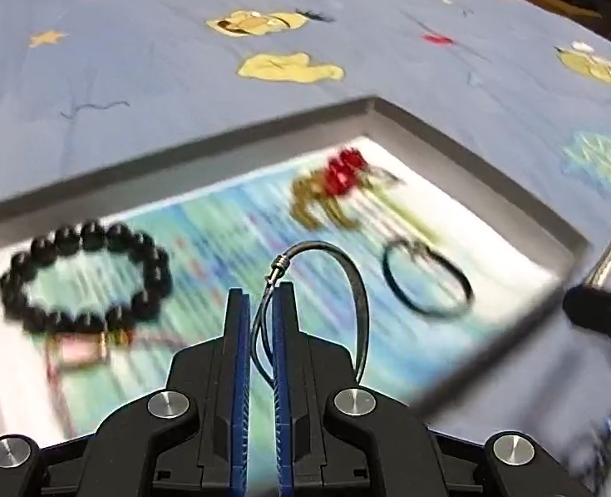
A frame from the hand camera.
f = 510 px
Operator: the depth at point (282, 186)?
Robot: 32.4 centimetres
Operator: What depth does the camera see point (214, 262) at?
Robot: 27.1 centimetres
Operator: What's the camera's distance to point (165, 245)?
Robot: 27.4 centimetres
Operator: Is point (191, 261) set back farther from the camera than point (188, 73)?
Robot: Nope
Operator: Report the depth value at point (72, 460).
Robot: 7.3 centimetres
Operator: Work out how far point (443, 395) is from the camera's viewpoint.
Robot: 21.7 centimetres
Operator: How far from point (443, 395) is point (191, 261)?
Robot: 14.5 centimetres
